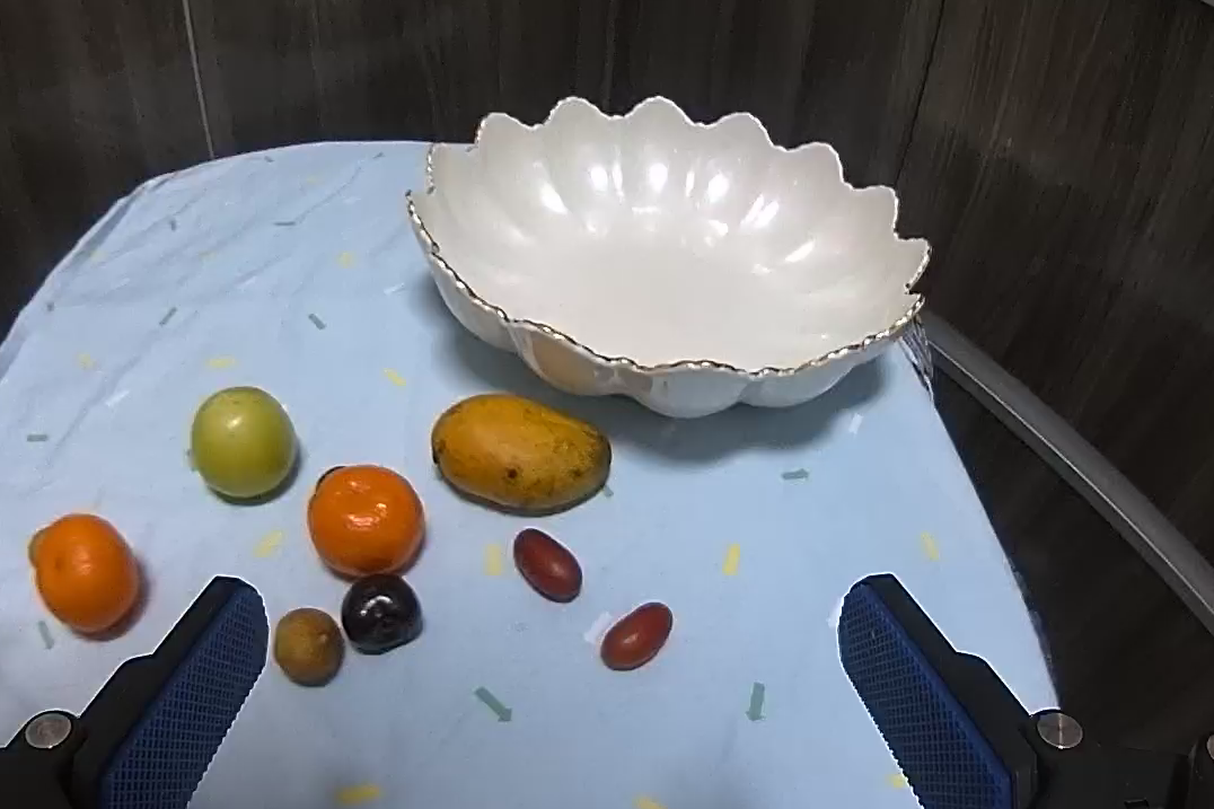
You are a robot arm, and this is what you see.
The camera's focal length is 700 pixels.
For the mango at pixel (513, 454), the width is 4.6 cm.
The span of the mango at pixel (513, 454) along its longest direction is 7.4 cm.
The mango at pixel (513, 454) lies at roughly 27.7 cm from the camera.
Measured from the camera, the green apple at pixel (244, 443) is 26.9 cm away.
